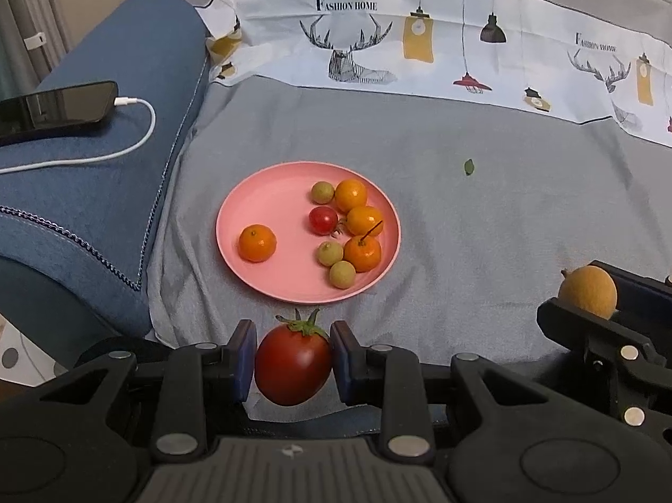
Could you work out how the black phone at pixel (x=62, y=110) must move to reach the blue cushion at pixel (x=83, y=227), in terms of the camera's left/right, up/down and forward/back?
57 mm to the right, then 117 mm down, then 37 mm back.
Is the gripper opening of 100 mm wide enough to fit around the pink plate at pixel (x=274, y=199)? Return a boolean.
False
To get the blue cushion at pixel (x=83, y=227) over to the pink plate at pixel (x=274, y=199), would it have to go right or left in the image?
Right.
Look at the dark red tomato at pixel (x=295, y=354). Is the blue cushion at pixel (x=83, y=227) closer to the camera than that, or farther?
Farther.
